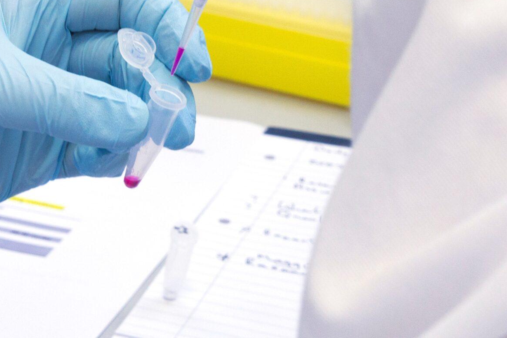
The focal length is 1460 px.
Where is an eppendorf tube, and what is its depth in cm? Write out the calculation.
Position in the image: (155, 103)
Endpoints: (139, 183), (144, 33)
Size in pixels = sqrt((144 - 139)^2 + (183 - 33)^2) = 150 px
Physical size: about 5.7 cm
Depth = focal length * physical size / size in pixels = 1460 * 5.7 / 150 = 55.5 cm
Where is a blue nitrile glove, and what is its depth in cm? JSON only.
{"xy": [3, 91], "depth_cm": 54.1}
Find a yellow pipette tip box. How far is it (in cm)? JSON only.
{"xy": [279, 15], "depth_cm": 72.8}
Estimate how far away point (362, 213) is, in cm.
42.5
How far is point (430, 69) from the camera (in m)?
0.423
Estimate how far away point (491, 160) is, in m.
0.414
